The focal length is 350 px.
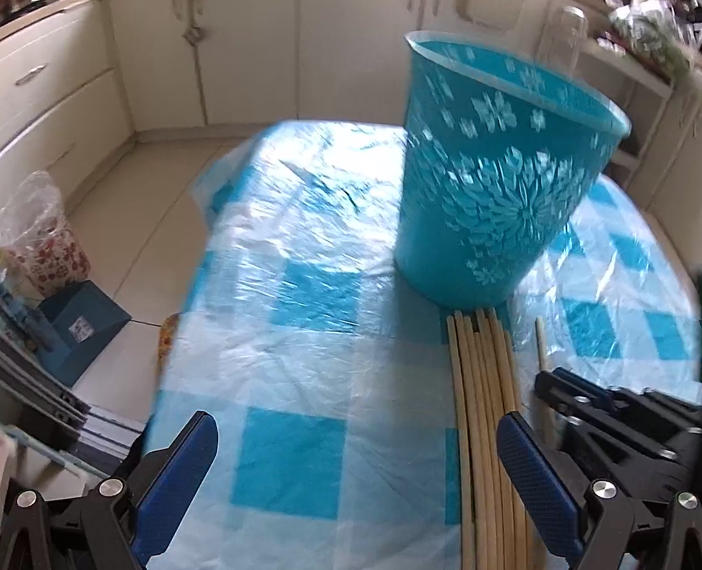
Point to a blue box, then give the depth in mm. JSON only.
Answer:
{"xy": [75, 323], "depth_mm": 668}

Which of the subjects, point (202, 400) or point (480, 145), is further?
point (202, 400)

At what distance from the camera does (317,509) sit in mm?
146

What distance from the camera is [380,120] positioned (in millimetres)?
1106

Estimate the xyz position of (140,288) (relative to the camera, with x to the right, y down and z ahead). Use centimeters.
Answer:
(-53.3, -0.3, 76.4)

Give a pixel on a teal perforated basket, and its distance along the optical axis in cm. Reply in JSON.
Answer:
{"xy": [498, 176], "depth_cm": 14.6}

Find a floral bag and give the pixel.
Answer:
(42, 244)

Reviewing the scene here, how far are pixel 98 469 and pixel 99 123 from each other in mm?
1175

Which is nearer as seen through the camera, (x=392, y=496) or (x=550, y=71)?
(x=392, y=496)

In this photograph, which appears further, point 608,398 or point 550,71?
point 550,71

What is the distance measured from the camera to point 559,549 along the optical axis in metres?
0.056

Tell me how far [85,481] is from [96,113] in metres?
1.229

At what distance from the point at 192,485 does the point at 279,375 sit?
108mm

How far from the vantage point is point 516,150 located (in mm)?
132

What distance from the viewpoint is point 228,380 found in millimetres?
186

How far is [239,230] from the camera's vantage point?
0.263 m

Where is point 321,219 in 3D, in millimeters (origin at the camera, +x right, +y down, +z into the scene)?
(-24, -54, 280)

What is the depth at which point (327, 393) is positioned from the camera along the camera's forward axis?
18.8 cm

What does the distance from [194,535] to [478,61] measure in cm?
33.5

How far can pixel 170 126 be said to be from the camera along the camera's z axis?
3.800 ft
